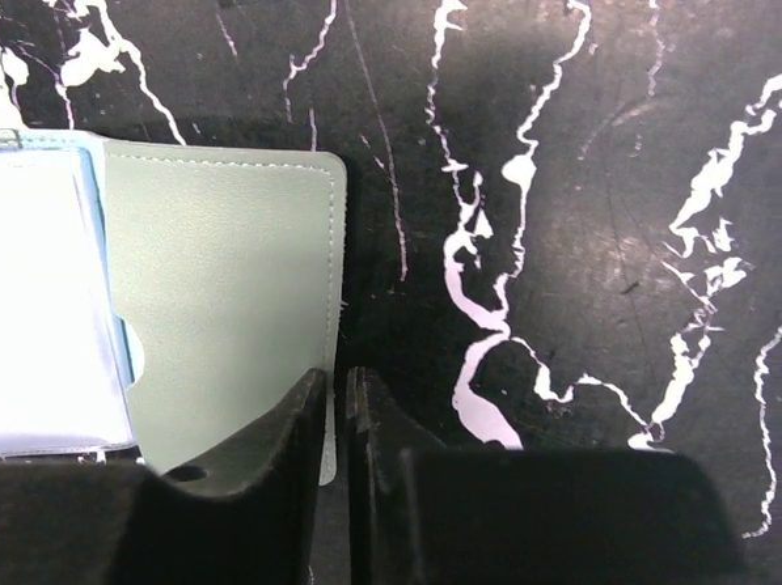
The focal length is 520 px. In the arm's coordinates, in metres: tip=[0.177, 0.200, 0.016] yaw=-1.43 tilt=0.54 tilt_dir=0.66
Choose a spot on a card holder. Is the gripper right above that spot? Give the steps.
Card holder: at (224, 249)
Where the gripper would land: (335, 376)
Error right in the image: about -0.030 m
Error up in the image: about 0.037 m
Image right, in the arm's axes = (cos(yaw), sin(yaw)) = (cos(-1.43), sin(-1.43)) = (0.140, -0.990)
Image up, in the arm's axes = (-sin(yaw), cos(yaw)) = (0.990, 0.140)
Move = error right * image right + error up * image up = -0.030 * (0.140, -0.990) + 0.037 * (0.990, 0.140) = (0.032, 0.035) m
Goal = tip + move = (0.177, 0.200) + (0.032, 0.035) = (0.209, 0.235) m
Distance to move = sqrt(0.032^2 + 0.035^2) = 0.047 m
Lined up (within 0.02 m)? 0.047 >= 0.02, so no
